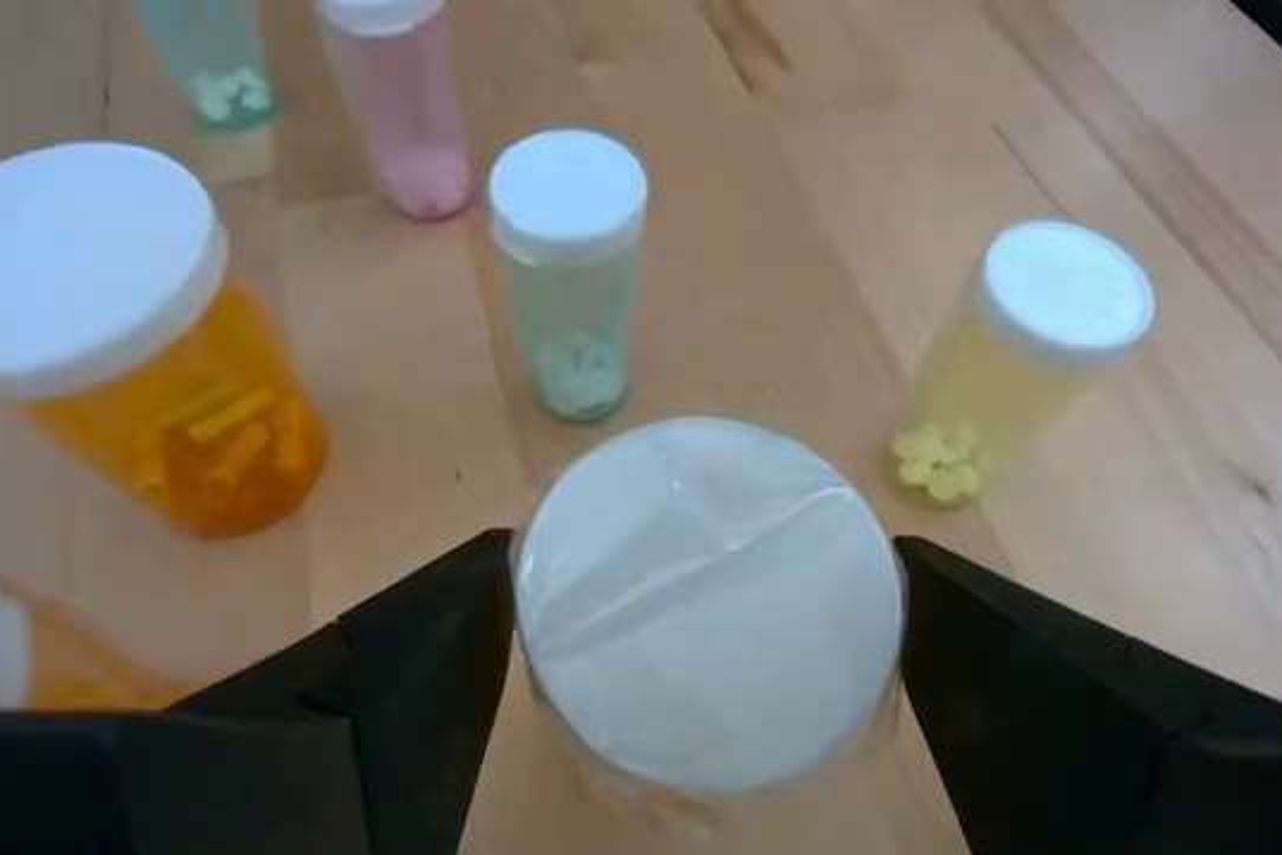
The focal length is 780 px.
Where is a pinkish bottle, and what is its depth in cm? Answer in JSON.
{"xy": [385, 34], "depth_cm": 16.0}
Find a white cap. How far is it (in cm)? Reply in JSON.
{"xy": [51, 273], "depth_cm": 11.4}
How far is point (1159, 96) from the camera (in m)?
0.249
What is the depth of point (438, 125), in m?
0.185
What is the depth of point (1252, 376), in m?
0.193
